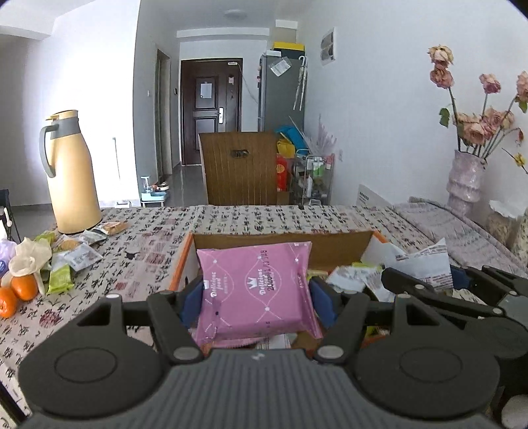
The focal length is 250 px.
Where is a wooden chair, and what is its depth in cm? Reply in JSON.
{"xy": [239, 168], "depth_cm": 118.6}
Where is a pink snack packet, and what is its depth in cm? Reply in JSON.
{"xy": [256, 290], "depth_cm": 13.7}
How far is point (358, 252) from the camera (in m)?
0.433
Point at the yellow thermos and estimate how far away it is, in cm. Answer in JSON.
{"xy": [71, 175], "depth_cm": 46.2}
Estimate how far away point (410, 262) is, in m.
0.170
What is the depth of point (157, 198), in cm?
264.0
